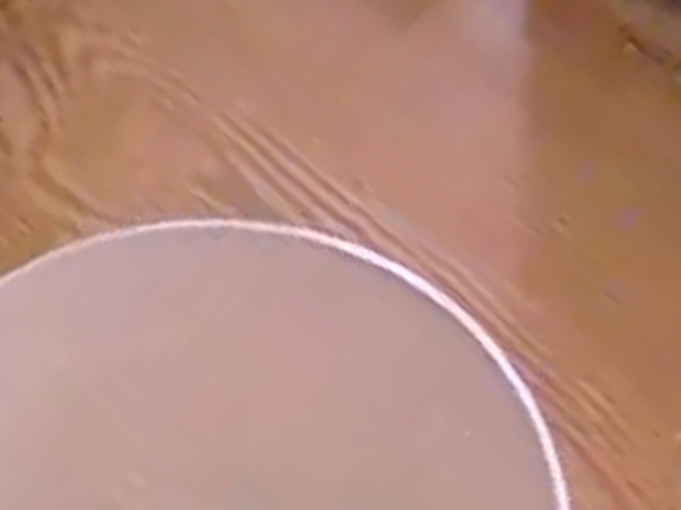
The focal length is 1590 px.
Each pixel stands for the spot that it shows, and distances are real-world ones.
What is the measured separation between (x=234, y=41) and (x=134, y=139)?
6.0 cm

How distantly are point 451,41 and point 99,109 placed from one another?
0.139 meters

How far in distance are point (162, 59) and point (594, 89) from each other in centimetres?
16.6

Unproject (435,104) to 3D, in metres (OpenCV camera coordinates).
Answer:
(0.037, -0.058, 0.609)

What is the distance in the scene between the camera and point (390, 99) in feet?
1.987

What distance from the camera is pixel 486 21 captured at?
628 millimetres

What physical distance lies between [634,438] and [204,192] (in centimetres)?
17.4

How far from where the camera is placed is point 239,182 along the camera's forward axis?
22.73 inches

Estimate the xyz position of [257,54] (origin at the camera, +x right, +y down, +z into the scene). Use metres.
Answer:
(-0.032, -0.077, 0.612)

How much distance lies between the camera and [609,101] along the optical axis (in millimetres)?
603

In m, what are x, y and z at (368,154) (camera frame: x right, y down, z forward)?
(0.010, -0.037, 0.588)

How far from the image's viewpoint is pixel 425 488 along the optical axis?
44.7cm

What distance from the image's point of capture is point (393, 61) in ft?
2.019

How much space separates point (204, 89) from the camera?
602mm

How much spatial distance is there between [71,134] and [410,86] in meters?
0.129

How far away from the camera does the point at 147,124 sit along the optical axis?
1.942ft

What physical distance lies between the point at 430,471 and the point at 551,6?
0.245 metres

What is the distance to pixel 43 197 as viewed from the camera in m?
0.571
